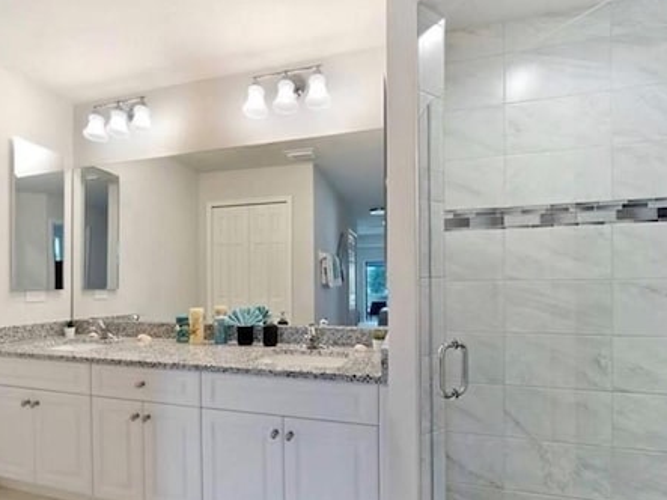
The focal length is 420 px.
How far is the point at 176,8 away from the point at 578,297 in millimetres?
2241

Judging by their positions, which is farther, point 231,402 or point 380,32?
point 380,32

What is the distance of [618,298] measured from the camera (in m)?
1.86

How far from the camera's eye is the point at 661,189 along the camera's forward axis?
71.6 inches

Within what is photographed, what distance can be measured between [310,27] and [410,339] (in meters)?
1.61

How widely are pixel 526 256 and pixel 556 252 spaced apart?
0.12 m

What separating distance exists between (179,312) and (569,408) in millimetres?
2117

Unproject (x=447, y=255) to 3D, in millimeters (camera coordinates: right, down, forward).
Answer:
(558, 29, 2095)

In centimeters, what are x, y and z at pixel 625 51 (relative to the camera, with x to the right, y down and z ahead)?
(125, -85, 189)

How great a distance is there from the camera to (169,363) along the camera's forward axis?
6.11 feet

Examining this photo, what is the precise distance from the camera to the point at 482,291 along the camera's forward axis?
203 cm

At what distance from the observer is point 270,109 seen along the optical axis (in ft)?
8.10

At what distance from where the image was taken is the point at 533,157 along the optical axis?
200cm

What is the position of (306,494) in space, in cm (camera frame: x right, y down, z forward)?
(-11, 98, 165)

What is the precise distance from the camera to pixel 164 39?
221 centimetres

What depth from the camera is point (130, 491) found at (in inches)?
74.9

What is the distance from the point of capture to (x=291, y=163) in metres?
2.43

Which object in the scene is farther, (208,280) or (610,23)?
(208,280)

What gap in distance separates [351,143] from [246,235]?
0.79m

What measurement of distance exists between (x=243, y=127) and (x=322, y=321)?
123 cm

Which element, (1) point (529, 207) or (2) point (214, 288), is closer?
(1) point (529, 207)
